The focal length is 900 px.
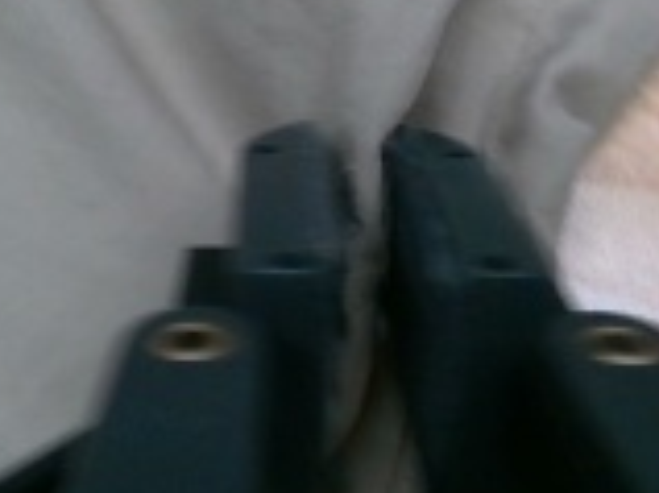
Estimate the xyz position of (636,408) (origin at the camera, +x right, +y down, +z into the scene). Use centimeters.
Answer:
(2.2, 1.1, 6.6)

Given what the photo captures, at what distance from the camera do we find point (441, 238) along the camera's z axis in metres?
0.083

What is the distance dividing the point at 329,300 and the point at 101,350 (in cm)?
3.3

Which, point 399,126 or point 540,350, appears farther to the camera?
point 399,126

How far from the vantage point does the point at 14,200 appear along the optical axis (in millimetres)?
107

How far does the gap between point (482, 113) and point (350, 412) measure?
0.044 metres

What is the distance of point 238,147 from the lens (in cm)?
11.0

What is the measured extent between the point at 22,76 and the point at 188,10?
0.077 feet

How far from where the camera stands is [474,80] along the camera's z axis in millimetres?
119

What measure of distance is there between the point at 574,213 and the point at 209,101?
0.051m

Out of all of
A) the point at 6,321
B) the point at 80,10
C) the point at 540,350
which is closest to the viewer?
the point at 540,350

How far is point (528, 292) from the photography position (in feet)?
0.254

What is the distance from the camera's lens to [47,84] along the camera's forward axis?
11.5cm

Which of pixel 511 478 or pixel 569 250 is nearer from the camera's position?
pixel 511 478

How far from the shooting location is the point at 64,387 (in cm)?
9.6

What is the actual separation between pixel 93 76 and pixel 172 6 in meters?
0.014

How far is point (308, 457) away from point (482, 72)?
0.202ft

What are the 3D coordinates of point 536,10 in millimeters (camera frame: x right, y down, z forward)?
(29, -33, 126)

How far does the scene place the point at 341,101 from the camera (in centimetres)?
11.2

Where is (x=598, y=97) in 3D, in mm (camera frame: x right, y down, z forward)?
(36, -20, 123)

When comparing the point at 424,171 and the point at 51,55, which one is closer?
the point at 424,171

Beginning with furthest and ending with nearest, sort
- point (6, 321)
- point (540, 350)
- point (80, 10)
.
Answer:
point (80, 10)
point (6, 321)
point (540, 350)

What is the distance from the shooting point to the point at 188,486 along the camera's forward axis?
0.057 m
